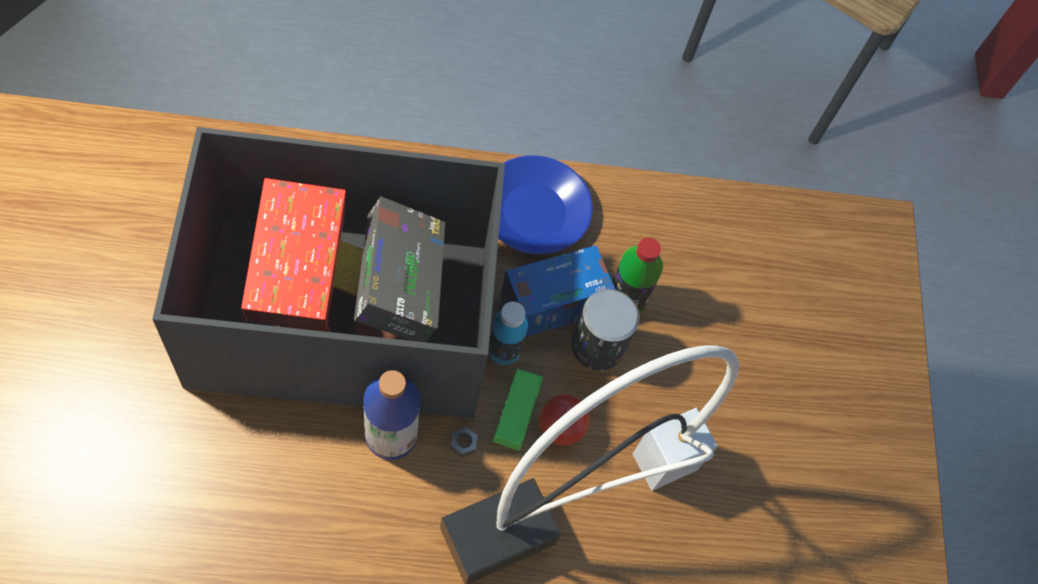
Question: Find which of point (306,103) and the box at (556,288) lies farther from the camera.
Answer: Point (306,103) is more distant.

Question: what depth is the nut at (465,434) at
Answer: 1.49 m from the camera.

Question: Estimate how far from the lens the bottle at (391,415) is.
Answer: 1.34 m, roughly.

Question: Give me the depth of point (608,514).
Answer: About 1.47 m.

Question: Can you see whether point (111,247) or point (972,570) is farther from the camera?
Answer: The more distant is point (972,570).

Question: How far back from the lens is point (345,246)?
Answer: About 1.46 m.

